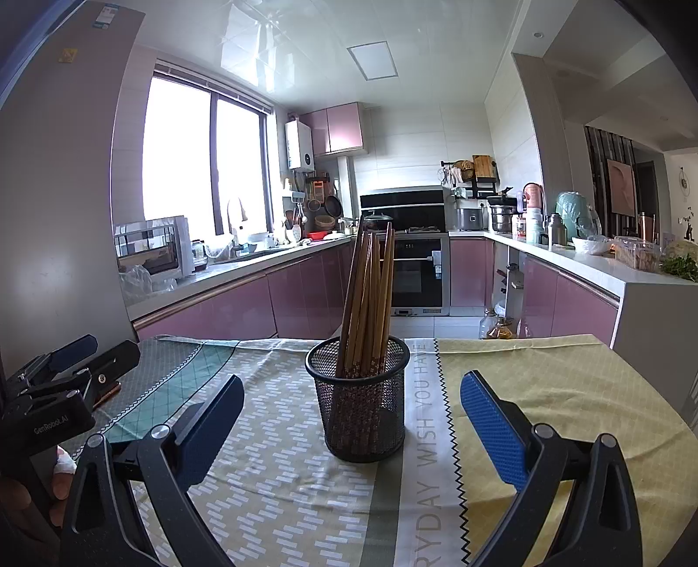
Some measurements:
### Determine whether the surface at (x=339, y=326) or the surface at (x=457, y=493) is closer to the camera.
The surface at (x=457, y=493).

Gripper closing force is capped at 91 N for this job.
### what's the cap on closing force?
91 N

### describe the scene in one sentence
A gripper faces a mesh cup of chopsticks on a cloth-covered table, with a kitchen of pinkish-purple cabinets behind it.

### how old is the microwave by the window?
can't tell from the photo

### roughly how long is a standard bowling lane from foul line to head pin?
about 18.3 m (60 ft)

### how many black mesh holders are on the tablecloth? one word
One

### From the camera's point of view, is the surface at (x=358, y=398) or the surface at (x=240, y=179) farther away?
The surface at (x=240, y=179).

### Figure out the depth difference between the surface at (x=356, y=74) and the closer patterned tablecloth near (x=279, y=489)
1.54 metres.

